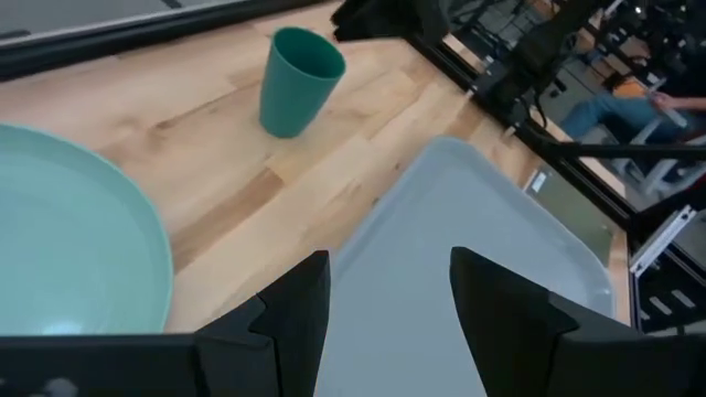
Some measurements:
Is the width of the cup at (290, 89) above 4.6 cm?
Yes.
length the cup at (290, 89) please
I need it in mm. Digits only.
120
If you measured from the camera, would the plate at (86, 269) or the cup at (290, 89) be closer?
plate
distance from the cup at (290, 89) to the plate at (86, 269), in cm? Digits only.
23.1
